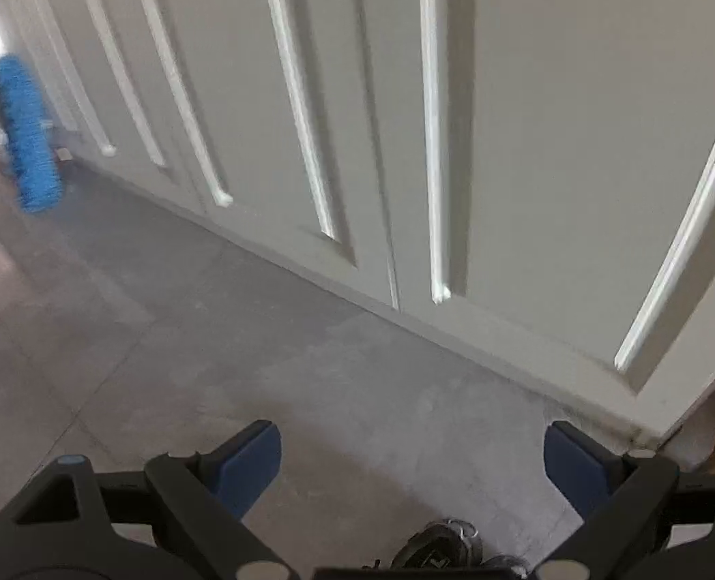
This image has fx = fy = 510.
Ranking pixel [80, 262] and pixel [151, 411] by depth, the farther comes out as pixel [80, 262].
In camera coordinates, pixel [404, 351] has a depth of 822 millimetres.
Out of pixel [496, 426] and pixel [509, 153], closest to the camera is pixel [509, 153].
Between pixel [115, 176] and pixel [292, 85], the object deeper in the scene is pixel [115, 176].
